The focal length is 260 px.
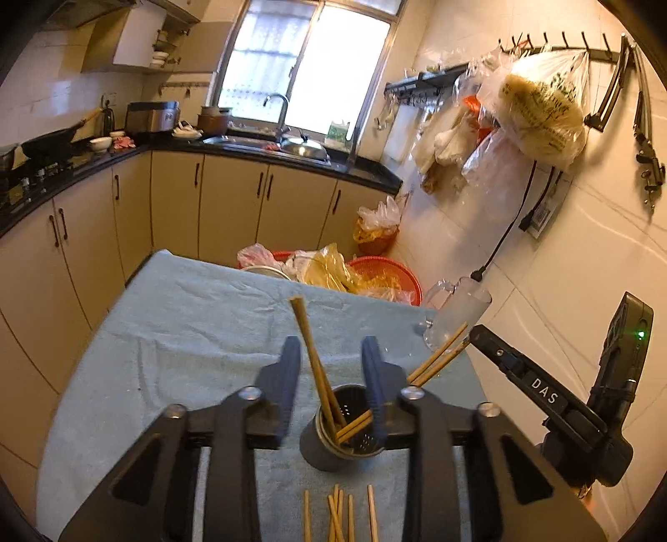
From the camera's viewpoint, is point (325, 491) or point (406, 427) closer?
point (406, 427)

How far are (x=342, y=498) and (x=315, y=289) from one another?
39.4 cm

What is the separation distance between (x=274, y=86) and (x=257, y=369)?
75.44 inches

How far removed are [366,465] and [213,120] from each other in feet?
5.832

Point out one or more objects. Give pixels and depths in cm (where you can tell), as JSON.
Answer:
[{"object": "dark metal utensil cup", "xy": [321, 449], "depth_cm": 21.7}, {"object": "sink", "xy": [259, 144]}, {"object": "worktop", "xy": [175, 317], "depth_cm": 36.0}]

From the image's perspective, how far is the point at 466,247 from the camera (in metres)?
0.739

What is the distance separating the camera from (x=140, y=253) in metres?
1.255

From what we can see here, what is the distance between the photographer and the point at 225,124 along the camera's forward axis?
4.472 ft

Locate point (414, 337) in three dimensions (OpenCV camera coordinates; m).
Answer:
(0.171, 0.122, 0.503)

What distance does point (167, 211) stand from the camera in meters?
1.274

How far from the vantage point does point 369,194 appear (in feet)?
4.376

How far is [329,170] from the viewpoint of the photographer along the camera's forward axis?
1.256 metres

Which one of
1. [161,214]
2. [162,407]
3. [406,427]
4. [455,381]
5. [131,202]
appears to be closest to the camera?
[406,427]

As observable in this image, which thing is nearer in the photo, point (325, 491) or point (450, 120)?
point (325, 491)

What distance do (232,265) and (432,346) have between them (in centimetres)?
136.7

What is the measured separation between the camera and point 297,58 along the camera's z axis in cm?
130.9

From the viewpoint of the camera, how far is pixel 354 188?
131.4cm

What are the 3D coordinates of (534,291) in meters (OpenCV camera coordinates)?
(0.470, 0.032, 0.459)
